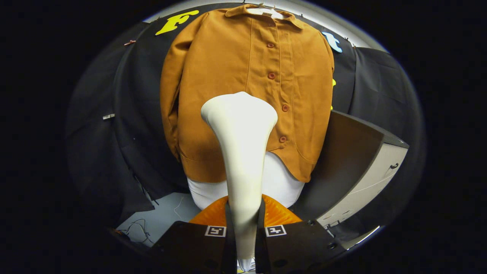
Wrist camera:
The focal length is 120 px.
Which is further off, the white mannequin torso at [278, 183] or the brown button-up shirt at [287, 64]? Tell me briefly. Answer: The white mannequin torso is further.
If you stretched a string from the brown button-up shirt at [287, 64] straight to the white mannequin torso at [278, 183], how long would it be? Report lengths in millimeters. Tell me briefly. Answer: It's about 341 mm.
